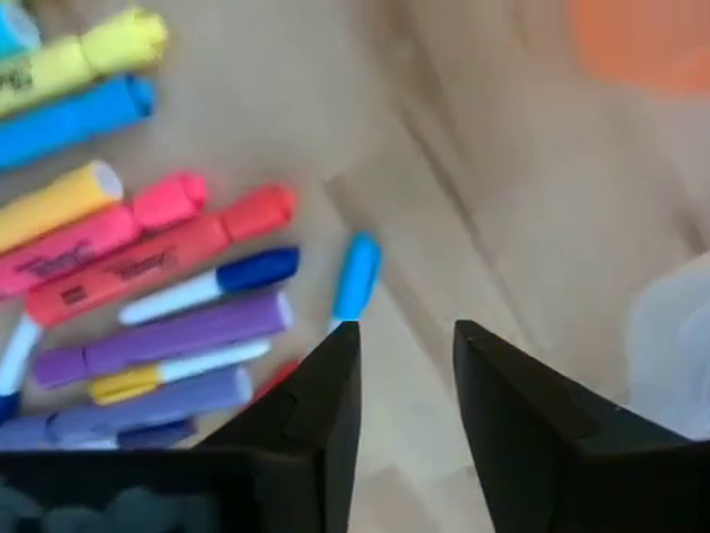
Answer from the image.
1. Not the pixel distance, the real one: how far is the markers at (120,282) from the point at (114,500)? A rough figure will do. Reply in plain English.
It's about 185 mm.
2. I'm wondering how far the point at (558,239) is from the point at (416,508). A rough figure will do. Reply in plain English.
Around 154 mm.
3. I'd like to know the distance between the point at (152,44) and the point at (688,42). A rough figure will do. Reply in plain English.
Around 204 mm.
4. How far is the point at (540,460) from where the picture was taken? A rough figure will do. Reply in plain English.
That's 66 mm.
